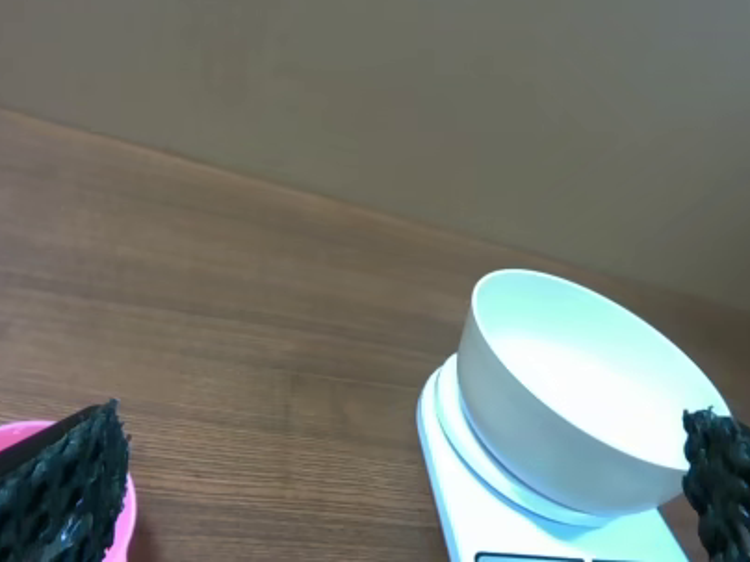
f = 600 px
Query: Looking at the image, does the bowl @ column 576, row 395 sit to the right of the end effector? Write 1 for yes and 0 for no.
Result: 1
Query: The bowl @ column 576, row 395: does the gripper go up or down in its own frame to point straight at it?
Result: Down.
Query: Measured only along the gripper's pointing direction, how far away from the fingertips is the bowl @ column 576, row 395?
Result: Roughly 25.3cm.
